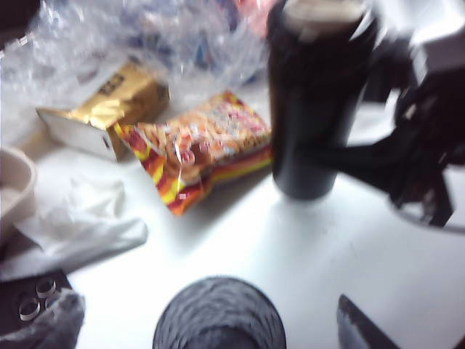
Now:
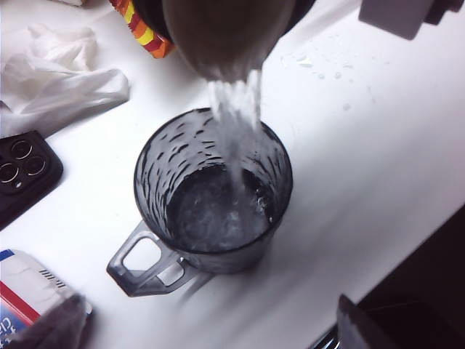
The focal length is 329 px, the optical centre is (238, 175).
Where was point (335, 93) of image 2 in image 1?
[323, 246]
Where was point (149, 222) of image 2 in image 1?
out of view
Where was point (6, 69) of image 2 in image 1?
[48, 216]
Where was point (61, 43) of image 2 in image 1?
[95, 194]
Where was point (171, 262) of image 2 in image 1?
out of view
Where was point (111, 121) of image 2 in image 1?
[128, 262]
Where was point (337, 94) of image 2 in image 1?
[325, 248]
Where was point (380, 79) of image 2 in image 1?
[361, 236]
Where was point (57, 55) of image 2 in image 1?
[91, 205]
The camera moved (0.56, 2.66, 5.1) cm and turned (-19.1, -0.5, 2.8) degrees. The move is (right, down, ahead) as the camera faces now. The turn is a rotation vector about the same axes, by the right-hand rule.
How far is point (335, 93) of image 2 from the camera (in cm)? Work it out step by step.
Match in image 1: (323, 246)
Lens distortion: small
Without the rotation = (323, 246) rotated by (19.1, 0.5, -2.8) degrees = (326, 131)
Disparity in y = 131 − 93 = 38 px
Pixels from centre = 131 − 175 = -44 px
Depth = (focal length × move down − pixels from centre × move ahead) ÷ disparity = (329 × 2.66 − (-44) × 5.1) ÷ 38 = (875.14 − (-224.4)) ÷ 38 = 1099.54 ÷ 38 = 28.9 cm
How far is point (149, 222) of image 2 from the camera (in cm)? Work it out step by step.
Match in image 1: out of view, so can't triangulate
Estimated depth ≈ 15.3 cm
